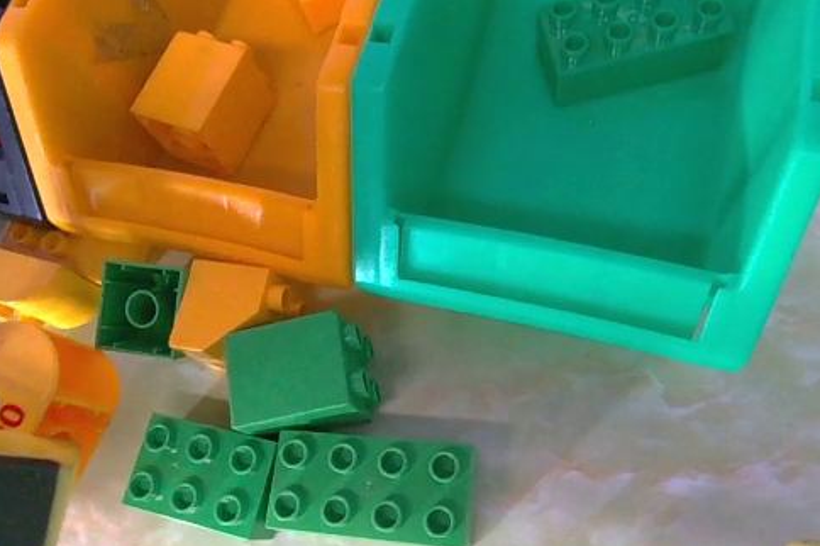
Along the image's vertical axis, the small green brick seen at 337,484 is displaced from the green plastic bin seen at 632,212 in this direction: down.
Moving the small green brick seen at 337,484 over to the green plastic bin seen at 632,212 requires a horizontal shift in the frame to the right.
